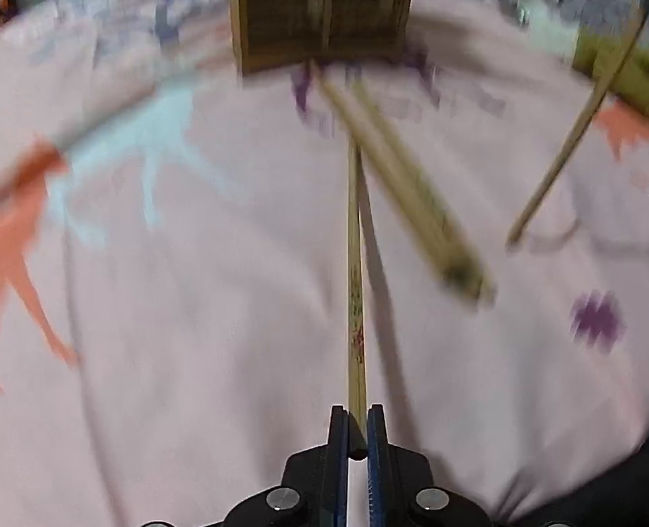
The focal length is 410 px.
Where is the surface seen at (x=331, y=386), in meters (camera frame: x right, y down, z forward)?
(0.003, 0.053, 0.172)

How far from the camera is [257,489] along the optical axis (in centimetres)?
14.2

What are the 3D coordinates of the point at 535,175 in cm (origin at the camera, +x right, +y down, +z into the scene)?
(15.2, -6.8, 26.9)

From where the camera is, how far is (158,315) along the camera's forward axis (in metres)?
0.187

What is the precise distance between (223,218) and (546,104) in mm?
321

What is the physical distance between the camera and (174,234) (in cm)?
21.7

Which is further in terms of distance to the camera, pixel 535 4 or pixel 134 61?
pixel 535 4

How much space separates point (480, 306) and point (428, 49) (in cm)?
30.6

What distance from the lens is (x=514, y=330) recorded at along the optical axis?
0.630 ft

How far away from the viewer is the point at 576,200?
260 mm

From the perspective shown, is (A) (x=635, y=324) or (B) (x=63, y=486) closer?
(B) (x=63, y=486)

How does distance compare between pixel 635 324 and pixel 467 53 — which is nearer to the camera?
pixel 635 324

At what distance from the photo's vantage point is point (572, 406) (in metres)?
0.166

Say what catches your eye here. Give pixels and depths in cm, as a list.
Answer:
- single chopstick [356,261]: 21.0 cm
- pink deer-print tablecloth [155,328]: 18.3 cm

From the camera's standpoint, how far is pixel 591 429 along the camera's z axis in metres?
0.158

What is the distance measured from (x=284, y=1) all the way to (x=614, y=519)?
0.396m

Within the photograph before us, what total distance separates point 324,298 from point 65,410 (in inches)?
5.38

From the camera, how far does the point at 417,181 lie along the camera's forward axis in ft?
0.829
